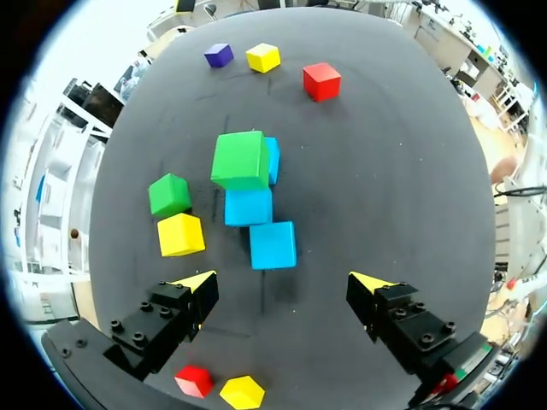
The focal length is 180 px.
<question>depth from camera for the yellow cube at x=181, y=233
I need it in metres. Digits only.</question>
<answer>0.128</answer>
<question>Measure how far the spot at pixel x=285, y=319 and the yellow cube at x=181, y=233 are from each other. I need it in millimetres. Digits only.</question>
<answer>113</answer>
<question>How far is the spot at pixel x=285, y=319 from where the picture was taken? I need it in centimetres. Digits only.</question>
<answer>13.4</answer>
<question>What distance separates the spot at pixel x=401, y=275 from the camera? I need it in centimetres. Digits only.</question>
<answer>12.9</answer>
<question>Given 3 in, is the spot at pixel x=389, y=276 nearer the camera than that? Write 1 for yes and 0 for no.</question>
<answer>0</answer>
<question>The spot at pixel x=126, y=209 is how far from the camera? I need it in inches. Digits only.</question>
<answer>6.9</answer>
